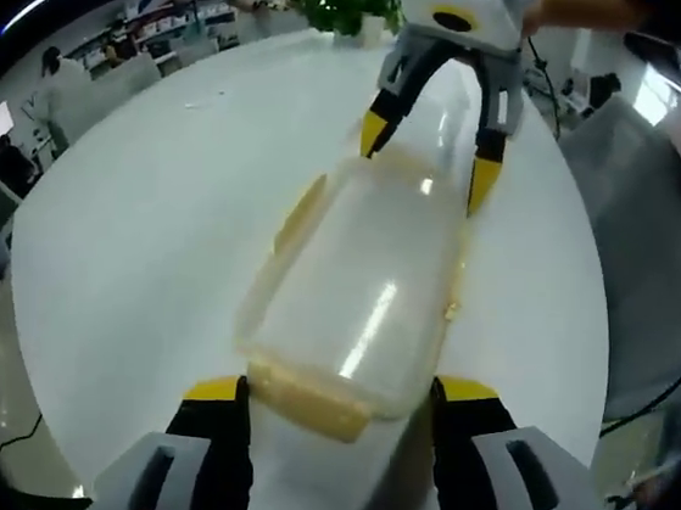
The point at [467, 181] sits 212 mm from the camera.
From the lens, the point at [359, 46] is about 613 mm away.
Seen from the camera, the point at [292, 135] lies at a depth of 256 mm.
